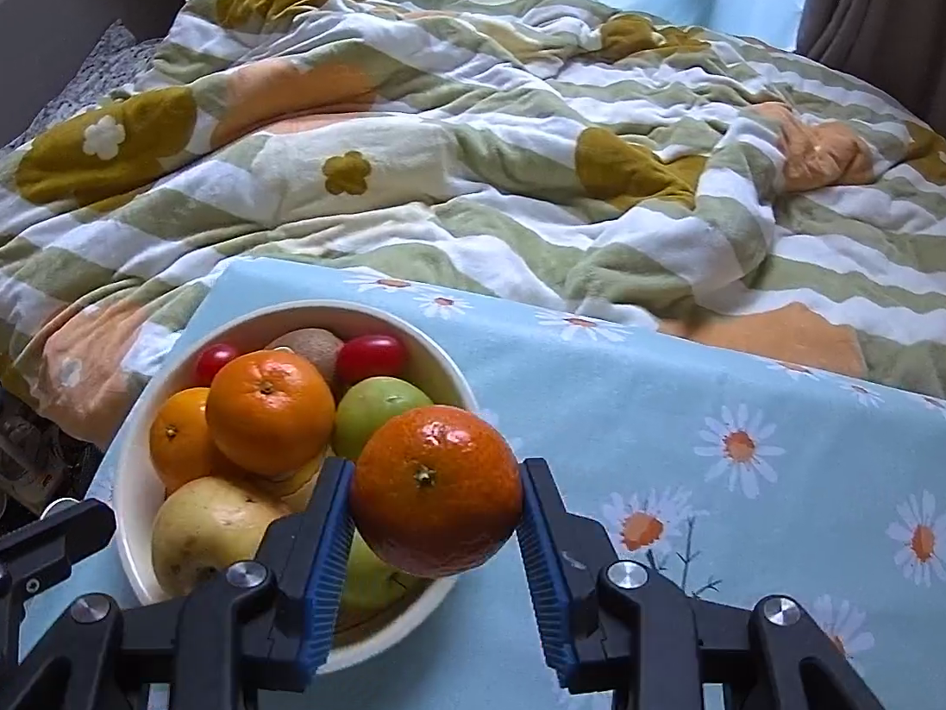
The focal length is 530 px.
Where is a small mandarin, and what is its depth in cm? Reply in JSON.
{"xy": [435, 491], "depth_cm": 9.5}
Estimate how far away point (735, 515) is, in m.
0.228
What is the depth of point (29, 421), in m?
0.969
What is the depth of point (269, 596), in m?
0.070
